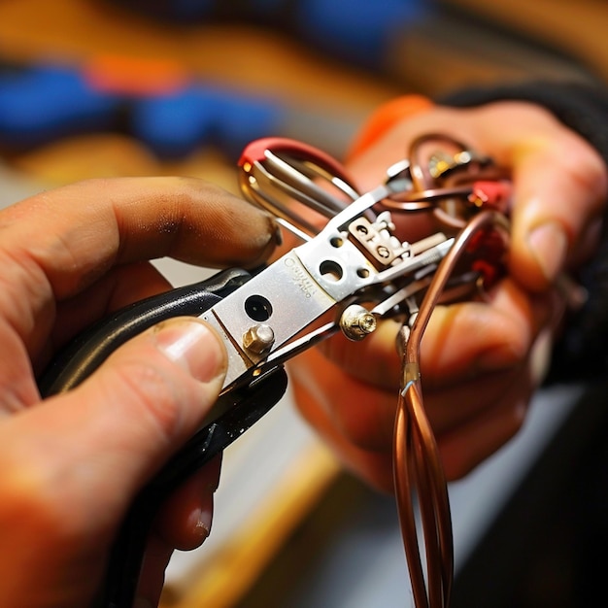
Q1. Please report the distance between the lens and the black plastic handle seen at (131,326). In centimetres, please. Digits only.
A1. 28.6

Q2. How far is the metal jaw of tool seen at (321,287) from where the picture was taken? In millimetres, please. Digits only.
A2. 301

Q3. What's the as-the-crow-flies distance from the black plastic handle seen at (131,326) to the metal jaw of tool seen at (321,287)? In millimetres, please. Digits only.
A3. 54

